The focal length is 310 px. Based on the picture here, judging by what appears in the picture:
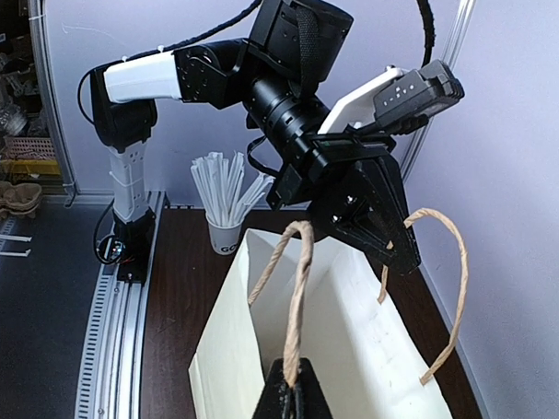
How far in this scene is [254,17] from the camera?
1.899ft

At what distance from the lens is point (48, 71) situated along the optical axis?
1.870 feet

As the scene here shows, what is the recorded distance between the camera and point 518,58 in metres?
0.481

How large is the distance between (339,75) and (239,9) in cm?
28.4

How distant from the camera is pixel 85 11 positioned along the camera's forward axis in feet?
1.656

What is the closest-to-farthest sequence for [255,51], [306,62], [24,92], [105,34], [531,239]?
[306,62], [255,51], [531,239], [105,34], [24,92]

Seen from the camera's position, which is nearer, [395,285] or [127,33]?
[127,33]

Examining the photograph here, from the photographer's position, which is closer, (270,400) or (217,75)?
(270,400)

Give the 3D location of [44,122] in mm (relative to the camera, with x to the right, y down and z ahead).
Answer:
(-733, -266, 759)

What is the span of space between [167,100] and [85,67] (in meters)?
0.229

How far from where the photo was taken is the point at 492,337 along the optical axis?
1.807 ft

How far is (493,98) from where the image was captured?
0.571 meters

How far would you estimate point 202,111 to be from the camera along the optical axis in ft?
2.410

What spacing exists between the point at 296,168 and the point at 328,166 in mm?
25

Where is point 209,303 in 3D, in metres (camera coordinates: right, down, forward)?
(-0.152, 0.204, 0.648)

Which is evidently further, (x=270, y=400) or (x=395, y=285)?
(x=395, y=285)

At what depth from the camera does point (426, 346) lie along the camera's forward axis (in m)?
0.629

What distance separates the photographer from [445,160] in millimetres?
756

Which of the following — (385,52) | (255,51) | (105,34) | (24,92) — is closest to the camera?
(255,51)

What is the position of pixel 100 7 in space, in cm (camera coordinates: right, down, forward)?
(-39.5, -44.0, 50.9)

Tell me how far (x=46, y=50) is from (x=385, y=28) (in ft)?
2.680

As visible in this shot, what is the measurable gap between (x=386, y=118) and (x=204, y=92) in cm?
17.2

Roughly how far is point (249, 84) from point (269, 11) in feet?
0.233
